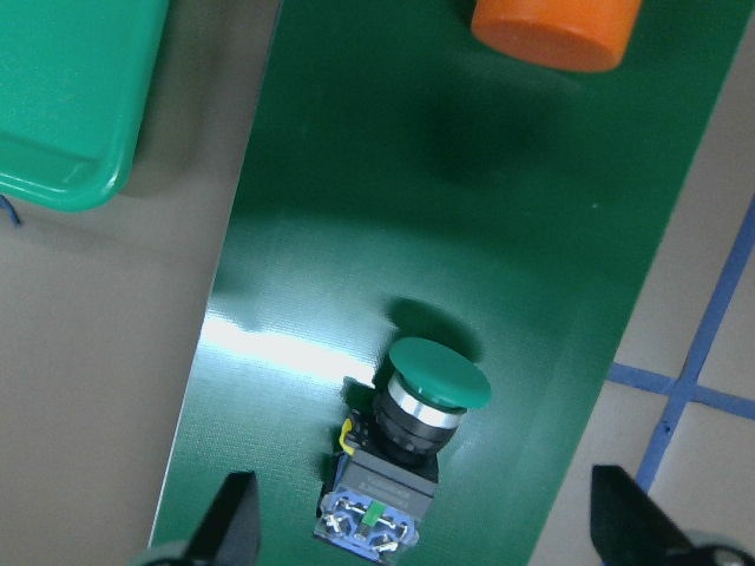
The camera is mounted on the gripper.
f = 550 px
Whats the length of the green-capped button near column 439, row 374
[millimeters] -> Approximately 39 mm
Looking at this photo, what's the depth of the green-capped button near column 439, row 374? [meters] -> Approximately 0.183 m
